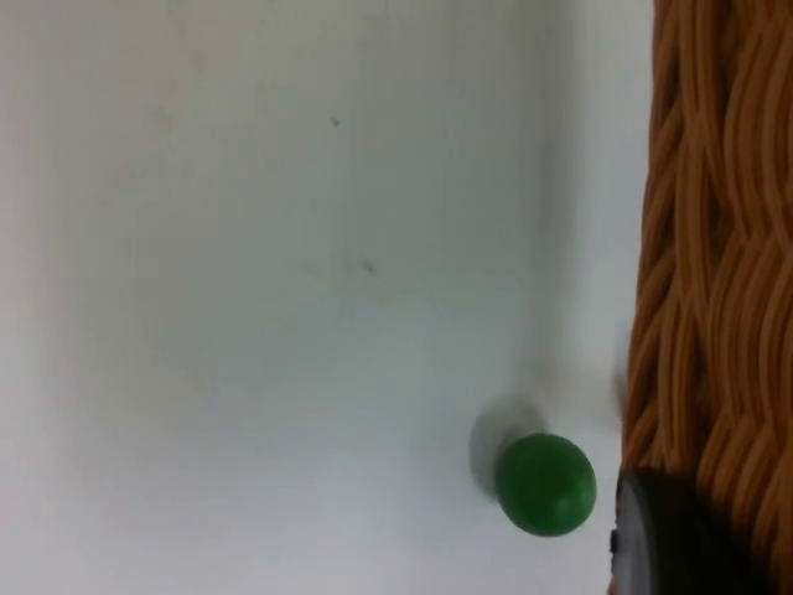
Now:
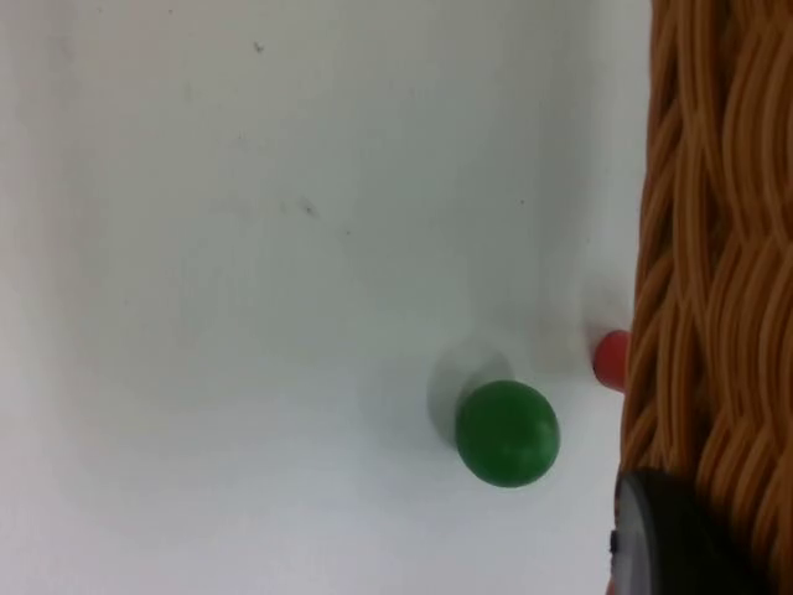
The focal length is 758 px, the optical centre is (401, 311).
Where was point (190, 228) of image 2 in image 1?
[262, 285]
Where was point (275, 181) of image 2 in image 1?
[340, 243]
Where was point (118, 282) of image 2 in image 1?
[196, 333]
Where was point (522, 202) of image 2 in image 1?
[561, 266]
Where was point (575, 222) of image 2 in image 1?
[609, 285]
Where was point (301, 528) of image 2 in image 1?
[349, 570]
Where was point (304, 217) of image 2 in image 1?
[364, 276]
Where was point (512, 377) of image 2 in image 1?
[549, 430]
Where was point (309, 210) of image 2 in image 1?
[369, 270]
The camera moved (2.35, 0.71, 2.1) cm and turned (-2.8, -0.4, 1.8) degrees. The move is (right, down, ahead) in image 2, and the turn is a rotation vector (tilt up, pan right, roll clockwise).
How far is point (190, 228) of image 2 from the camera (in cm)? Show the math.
Match in image 1: (262, 285)
Lens distortion: small
With the camera's turn undone = (262, 285) rotated by (2.8, 0.4, -1.8) degrees = (266, 252)
Shift in x = 266 − 190 = 76 px
Pixels from centre = 266 − 401 = -135 px
Depth = (focal length × move right − pixels from centre × move ahead) / shift = (758 × 2.35 − (-135) × 2.1) / 76 = (1781.3 − (-283.5)) / 76 = 2064.8 / 76 = 27.2 cm
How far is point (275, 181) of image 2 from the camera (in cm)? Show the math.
Match in image 1: (340, 243)
Lens distortion: small
With the camera's turn undone = (340, 243) rotated by (2.8, 0.4, -1.8) degrees = (342, 207)
Shift in x = 342 − 275 = 67 px
Pixels from centre = 342 − 401 = -59 px
Depth = (focal length × move right − pixels from centre × move ahead) / shift = (758 × 2.35 − (-59) × 2.1) / 67 = (1781.3 − (-123.9)) / 67 = 1905.2 / 67 = 28.4 cm
